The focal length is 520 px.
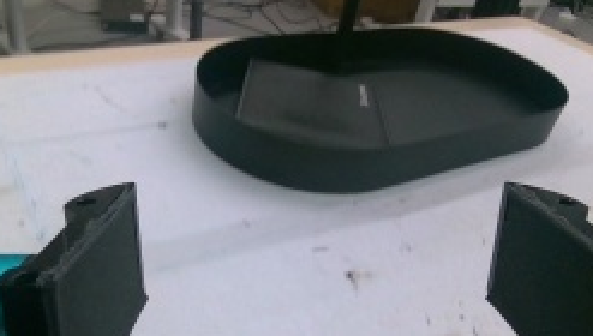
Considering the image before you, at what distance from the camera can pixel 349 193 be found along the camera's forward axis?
0.964 ft

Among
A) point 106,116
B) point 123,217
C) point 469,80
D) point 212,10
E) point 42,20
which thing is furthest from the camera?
point 212,10

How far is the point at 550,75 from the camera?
1.407 ft

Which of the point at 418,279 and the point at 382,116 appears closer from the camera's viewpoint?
the point at 418,279

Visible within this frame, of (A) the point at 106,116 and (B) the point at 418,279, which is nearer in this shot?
(B) the point at 418,279

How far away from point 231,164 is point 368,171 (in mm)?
77

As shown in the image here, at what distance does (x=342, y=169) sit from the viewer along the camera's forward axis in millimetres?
283

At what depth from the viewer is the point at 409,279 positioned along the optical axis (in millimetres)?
245

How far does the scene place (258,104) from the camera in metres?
0.332

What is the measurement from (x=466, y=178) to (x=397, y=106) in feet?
0.309

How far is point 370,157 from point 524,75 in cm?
23.1

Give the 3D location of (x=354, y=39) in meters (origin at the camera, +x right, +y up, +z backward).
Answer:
(0.046, 0.104, -0.438)

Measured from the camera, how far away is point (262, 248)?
0.245 metres

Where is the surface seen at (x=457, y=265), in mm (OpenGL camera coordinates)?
(80, -49, -260)

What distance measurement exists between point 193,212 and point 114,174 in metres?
0.051

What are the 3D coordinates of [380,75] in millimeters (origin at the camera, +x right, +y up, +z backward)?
(69, 76, -447)

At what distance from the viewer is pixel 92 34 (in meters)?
2.002

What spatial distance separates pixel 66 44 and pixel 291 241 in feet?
6.200

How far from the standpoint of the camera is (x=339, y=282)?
0.236 m

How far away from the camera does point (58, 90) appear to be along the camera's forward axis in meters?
0.337

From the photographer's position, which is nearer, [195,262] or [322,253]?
[195,262]

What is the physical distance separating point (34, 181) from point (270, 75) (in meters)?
0.175

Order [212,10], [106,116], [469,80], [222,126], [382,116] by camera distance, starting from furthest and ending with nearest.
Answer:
[212,10] → [469,80] → [382,116] → [106,116] → [222,126]
